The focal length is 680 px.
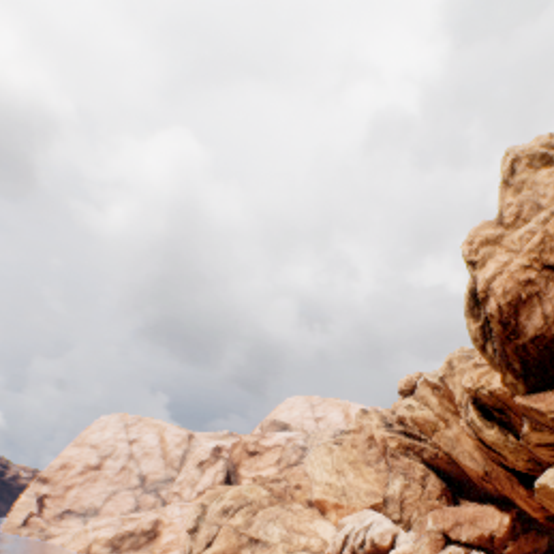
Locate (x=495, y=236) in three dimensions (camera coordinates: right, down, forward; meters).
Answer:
(14.09, -2.34, 44.18)

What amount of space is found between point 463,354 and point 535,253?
37.4 meters

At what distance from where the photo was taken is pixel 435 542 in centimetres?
6665

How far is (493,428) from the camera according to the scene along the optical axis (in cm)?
6129

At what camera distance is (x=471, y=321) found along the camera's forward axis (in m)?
46.3

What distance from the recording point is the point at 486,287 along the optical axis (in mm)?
40775

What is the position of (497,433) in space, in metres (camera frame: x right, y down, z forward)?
(20.65, 14.55, 60.69)

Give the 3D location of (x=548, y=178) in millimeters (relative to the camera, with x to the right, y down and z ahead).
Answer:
(17839, -6077, 45463)

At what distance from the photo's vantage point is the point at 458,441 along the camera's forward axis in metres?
74.7

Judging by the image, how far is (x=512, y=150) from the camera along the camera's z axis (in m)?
59.2

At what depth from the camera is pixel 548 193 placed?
44138 mm

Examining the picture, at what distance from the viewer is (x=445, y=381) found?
73.0 m

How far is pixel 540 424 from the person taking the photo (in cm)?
4001
